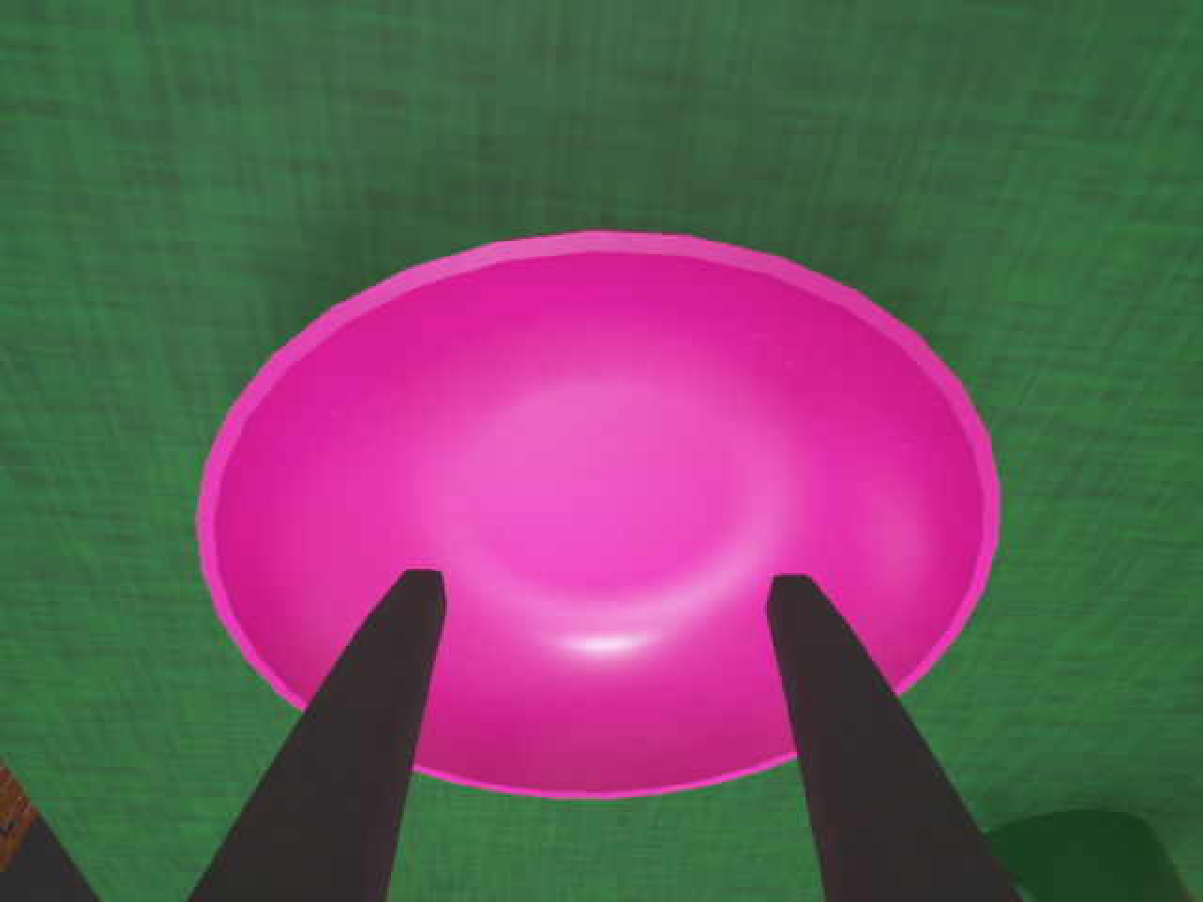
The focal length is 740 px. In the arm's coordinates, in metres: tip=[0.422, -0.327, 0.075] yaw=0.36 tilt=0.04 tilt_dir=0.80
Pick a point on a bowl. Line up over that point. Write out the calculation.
Bowl: pixel (600, 500)
Where the gripper would land: (600, 457)
Gap right in the picture ≈ 0.000 m
Gap up in the picture ≈ -0.013 m
Picture right, in the arm's axes = (cos(yaw), sin(yaw)) = (cos(0.36), sin(0.36)) = (0.936, 0.352)
Picture up, in the arm's axes = (-sin(yaw), cos(yaw)) = (-0.352, 0.936)
Move = gap right · picture right + gap up · picture up = 0.000 · (0.936, 0.352) + (-0.013) · (-0.352, 0.936) = (0.005, -0.012) m
New position = tip + move = (0.422, -0.327) + (0.005, -0.012) = (0.427, -0.339) m
Length of the move = √(0.005² + (-0.012)²) = 0.013 m
Already lined up (within 0.02 m)? 0.013 < 0.02, so yes
